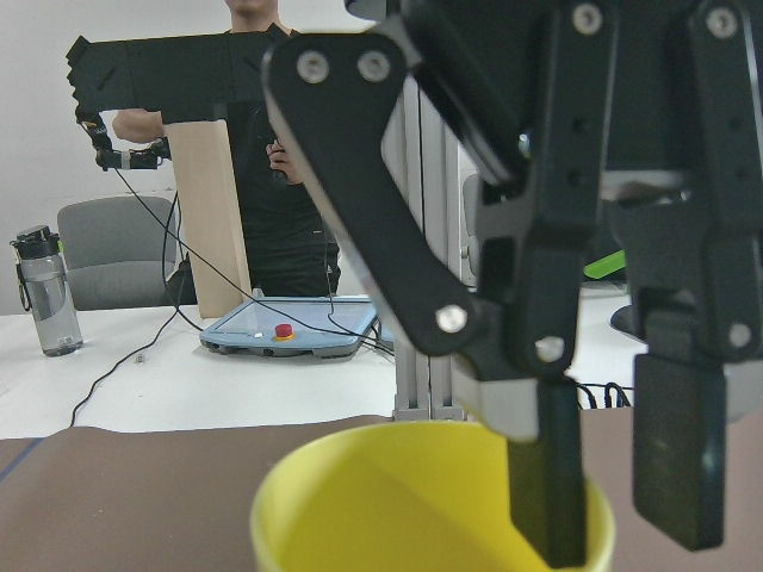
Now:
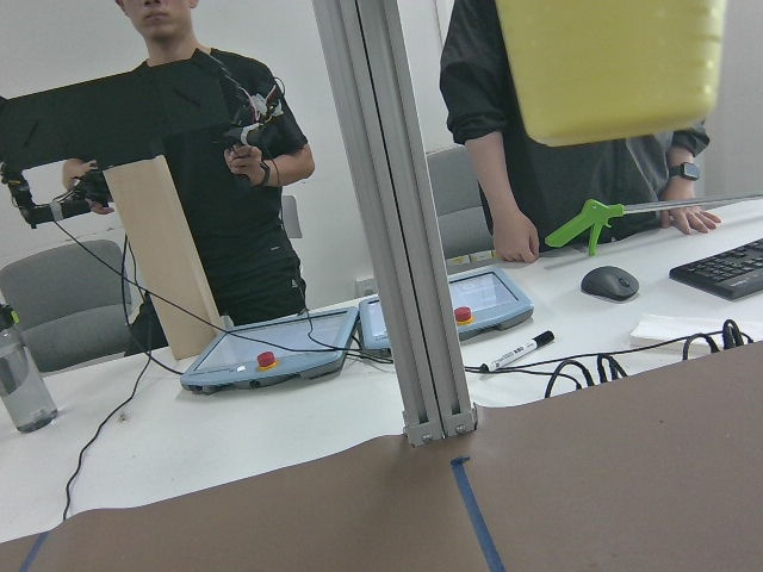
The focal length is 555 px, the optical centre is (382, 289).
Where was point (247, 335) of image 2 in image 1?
[272, 306]
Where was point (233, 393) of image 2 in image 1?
[246, 357]
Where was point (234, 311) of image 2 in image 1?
[267, 285]
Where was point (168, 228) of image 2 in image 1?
[217, 190]
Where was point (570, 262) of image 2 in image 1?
[606, 296]
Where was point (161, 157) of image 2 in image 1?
[222, 121]
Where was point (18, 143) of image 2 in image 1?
[95, 86]
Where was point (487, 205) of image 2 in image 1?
hidden
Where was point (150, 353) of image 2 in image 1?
[179, 307]
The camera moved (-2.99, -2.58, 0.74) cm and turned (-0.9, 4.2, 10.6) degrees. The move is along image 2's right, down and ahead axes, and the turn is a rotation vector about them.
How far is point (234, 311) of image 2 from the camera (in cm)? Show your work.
Match in image 1: (267, 285)
Lens distortion: small
Corrected for the turn = (267, 285) rotated by (0.9, -4.2, -10.6) degrees = (225, 302)
Disparity in x = 225 - 234 = -9 px, too small to triangulate
Depth: about 144.9 cm
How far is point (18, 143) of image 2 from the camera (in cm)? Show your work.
Match in image 1: (95, 86)
Lens distortion: small
Corrected for the turn = (95, 86) rotated by (0.9, -4.2, -10.6) degrees = (4, 130)
Disparity in x = 4 - 18 = -14 px
Pixels from centre = 4 - 382 = -378 px
Depth = (focal length * move right - pixels from centre * move ahead) / disparity = (555 * (-2.99) - (-378) * 0.74) / (-14) = (-1659.45 - (-279.72)) / (-14) = -1379.73 / (-14) = 98.6 cm
